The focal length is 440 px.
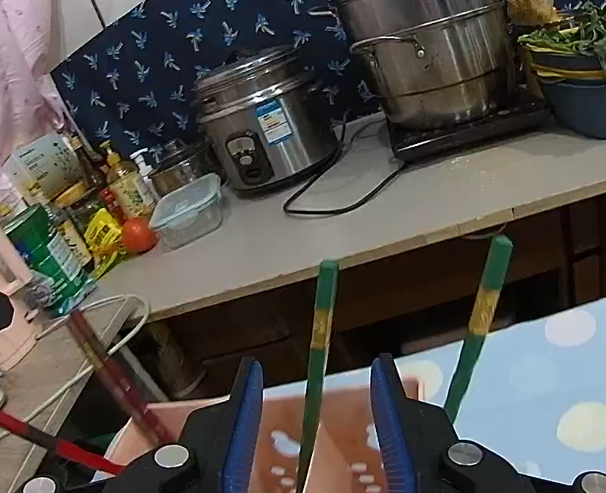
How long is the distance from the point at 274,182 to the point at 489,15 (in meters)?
0.494

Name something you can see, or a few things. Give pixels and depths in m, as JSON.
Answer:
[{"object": "red chopsticks", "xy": [112, 376], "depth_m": 0.257}]

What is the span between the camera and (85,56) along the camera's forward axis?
1.043m

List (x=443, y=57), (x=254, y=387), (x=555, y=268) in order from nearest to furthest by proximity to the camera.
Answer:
1. (x=254, y=387)
2. (x=443, y=57)
3. (x=555, y=268)

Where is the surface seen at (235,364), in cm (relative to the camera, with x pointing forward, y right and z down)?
(83.9, -13.2, 22.8)

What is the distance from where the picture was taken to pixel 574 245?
2.120ft

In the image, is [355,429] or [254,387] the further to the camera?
[355,429]

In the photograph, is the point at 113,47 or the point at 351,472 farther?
the point at 113,47

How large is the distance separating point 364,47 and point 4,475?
0.787 m

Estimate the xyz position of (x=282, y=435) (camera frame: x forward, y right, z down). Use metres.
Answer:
(0.241, -0.013, 0.109)

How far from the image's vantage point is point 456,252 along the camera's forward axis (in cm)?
64.7

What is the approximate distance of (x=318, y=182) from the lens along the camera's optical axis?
2.709 ft

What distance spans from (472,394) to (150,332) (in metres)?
0.618

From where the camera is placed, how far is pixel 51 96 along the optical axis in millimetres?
1078

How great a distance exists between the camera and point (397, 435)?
86mm

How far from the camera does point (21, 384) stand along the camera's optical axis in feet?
1.811

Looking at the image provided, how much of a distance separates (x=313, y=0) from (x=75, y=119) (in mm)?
752

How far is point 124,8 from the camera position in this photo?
106.3 cm
